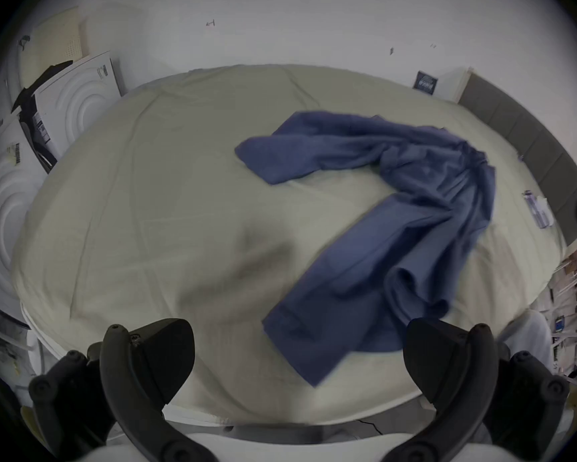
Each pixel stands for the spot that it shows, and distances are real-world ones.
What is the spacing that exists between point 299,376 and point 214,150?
28.0 cm

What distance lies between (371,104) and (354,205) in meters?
0.34

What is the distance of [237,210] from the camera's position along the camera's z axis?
0.19 meters

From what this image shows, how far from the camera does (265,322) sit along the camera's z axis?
0.13 m

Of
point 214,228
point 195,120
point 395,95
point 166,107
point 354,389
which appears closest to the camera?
point 354,389

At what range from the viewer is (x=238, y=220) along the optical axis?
0.601ft

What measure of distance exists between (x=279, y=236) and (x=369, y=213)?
0.09 meters

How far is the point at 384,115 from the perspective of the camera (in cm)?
32.3

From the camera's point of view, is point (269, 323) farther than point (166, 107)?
No

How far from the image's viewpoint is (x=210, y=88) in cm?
41.0

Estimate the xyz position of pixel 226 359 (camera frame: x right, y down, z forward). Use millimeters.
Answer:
(-49, 98, 119)

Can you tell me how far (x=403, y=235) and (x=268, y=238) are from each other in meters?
0.13

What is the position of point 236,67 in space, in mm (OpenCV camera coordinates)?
(-230, -682, 581)

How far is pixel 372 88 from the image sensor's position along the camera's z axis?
0.44 metres

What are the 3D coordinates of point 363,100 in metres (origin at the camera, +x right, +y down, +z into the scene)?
(0.177, -0.313, 0.361)

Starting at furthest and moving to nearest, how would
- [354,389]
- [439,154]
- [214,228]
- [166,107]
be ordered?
[166,107], [439,154], [214,228], [354,389]

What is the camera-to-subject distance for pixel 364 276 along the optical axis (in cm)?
14.4

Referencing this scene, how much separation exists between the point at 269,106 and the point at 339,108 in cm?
14.1

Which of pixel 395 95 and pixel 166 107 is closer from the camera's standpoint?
pixel 166 107

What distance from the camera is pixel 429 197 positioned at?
184 mm

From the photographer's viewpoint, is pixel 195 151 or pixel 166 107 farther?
pixel 166 107

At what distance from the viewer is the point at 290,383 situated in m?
0.11

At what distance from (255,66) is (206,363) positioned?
2.920 ft
